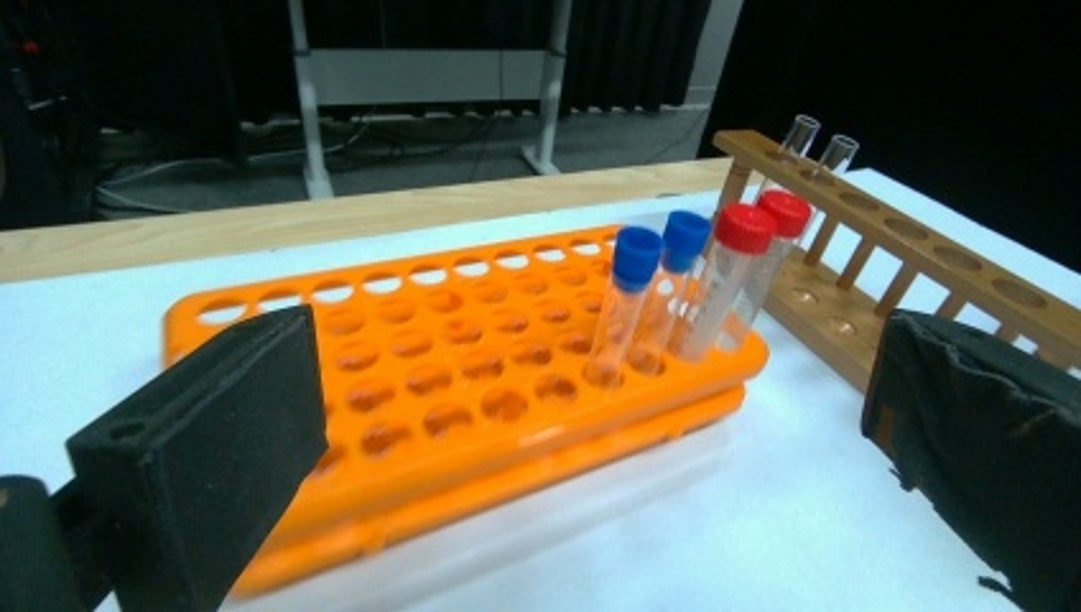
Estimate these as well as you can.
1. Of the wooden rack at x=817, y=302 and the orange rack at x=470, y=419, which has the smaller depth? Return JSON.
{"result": "orange rack"}
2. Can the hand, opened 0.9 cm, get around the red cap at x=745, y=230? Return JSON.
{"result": false}
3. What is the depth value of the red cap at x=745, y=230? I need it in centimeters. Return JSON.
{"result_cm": 19.7}
